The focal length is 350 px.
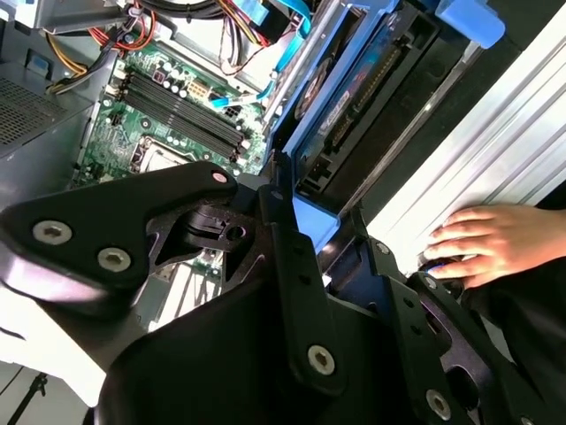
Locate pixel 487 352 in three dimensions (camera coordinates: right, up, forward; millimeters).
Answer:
(56, -38, 94)

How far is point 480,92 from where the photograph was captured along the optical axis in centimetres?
21.4

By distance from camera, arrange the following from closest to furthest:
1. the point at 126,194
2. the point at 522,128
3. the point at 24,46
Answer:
the point at 126,194 < the point at 24,46 < the point at 522,128

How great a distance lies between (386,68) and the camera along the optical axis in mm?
122

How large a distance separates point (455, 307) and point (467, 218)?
38.2 cm

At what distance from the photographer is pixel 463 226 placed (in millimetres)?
443

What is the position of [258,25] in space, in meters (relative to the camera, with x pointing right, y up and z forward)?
(-0.011, 0.088, 0.165)

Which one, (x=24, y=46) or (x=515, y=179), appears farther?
(x=515, y=179)

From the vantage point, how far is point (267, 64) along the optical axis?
0.362 m

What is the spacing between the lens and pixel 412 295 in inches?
3.91

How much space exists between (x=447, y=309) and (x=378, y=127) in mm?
69

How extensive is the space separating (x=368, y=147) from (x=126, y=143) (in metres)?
0.344

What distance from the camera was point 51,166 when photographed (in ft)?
1.189

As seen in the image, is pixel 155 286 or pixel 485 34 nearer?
pixel 485 34

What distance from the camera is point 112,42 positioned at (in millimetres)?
308

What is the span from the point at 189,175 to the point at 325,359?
0.063 m

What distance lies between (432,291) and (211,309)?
0.075m

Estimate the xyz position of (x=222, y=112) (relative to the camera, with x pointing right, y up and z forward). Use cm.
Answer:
(-6.4, 10.6, 37.8)

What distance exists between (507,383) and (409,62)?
101 millimetres

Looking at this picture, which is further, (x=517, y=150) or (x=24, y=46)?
(x=517, y=150)

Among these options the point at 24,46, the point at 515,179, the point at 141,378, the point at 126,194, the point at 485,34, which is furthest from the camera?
the point at 515,179

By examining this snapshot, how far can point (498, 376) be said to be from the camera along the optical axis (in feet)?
0.284

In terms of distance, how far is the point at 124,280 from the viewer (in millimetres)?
64
